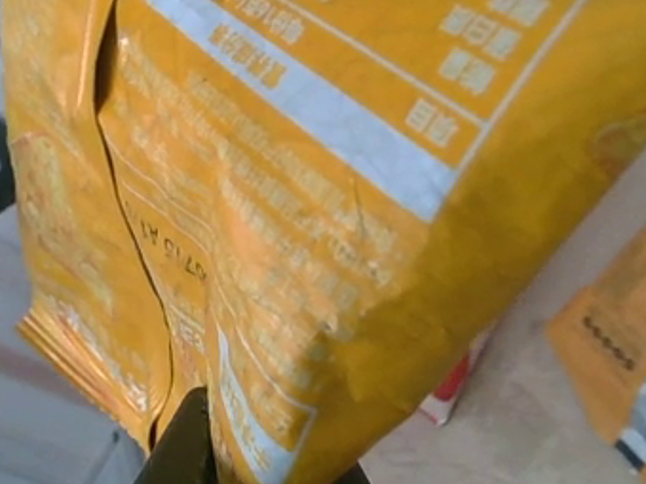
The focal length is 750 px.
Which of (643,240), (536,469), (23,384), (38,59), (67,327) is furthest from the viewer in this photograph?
(23,384)

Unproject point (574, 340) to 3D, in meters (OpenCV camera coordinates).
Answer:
(0.125, 0.049, 0.395)

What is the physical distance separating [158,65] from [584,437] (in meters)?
0.362

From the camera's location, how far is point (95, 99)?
96 mm

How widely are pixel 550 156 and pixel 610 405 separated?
34.1 cm

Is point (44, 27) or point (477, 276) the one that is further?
point (44, 27)

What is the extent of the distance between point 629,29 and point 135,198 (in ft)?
0.207

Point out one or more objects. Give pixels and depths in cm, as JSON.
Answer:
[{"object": "packet", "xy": [363, 82], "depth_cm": 6.7}]

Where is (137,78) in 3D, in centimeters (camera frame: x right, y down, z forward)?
(-2.2, -2.0, 8.8)

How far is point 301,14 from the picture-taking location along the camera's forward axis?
0.072 m

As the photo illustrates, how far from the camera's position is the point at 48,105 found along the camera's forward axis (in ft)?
0.363

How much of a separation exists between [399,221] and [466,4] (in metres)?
0.020

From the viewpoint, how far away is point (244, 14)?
7.6 centimetres

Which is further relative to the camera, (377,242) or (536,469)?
(536,469)

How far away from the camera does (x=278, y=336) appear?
0.066 metres

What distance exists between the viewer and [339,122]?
67 millimetres

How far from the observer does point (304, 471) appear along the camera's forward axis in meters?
0.068

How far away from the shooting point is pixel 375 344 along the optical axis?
0.064m
